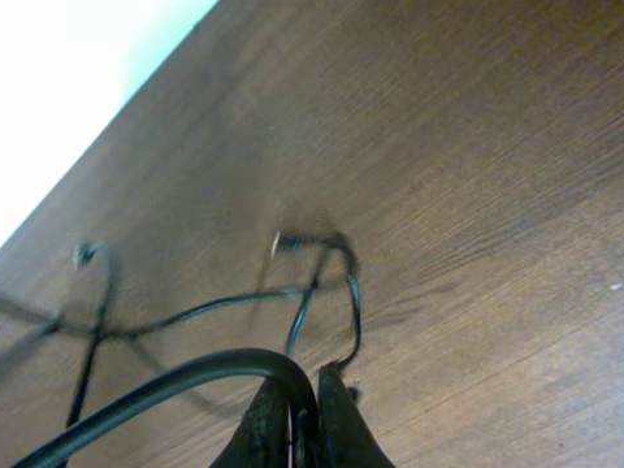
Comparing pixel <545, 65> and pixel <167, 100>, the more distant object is pixel <167, 100>.
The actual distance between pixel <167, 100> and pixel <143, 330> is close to 11.3 inches.
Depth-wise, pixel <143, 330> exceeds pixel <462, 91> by 5.3 inches.
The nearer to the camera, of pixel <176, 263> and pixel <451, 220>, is pixel <451, 220>.
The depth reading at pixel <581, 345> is 12.4 inches.
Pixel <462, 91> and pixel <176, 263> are 14.0 inches apart.
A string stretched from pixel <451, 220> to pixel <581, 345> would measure 5.3 inches.
